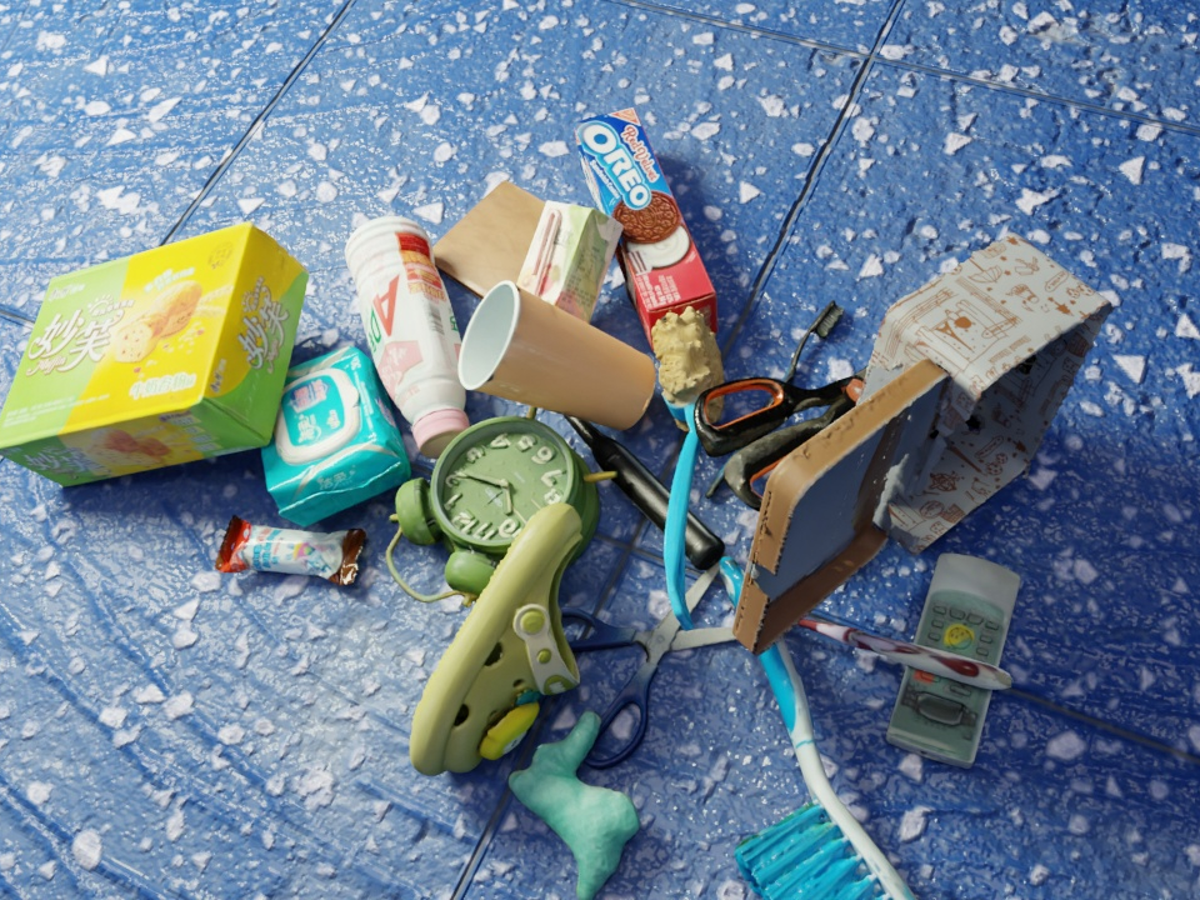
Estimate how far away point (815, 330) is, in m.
0.837
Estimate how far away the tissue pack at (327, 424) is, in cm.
83.6
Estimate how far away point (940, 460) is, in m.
0.651
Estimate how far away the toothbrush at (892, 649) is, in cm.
73.2
